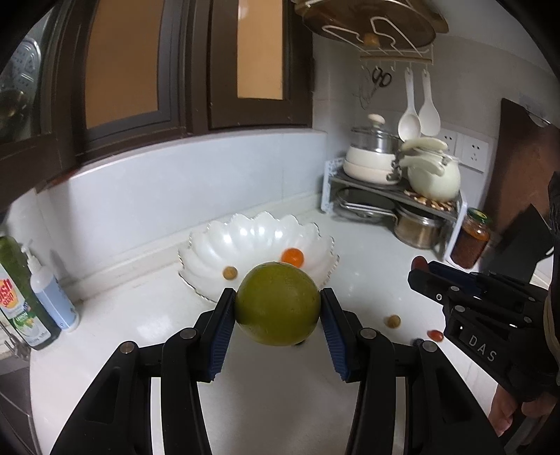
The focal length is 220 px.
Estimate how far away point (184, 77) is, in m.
0.37
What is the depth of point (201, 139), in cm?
40.6
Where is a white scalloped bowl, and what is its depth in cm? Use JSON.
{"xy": [217, 245], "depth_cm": 44.9}
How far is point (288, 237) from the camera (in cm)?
47.5
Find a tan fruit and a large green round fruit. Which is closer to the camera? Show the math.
Tan fruit: pixel (392, 320), depth ≈ 29.2 cm
Large green round fruit: pixel (276, 302), depth ≈ 9.7 cm
Depths: 9.7 < 29.2
Answer: large green round fruit
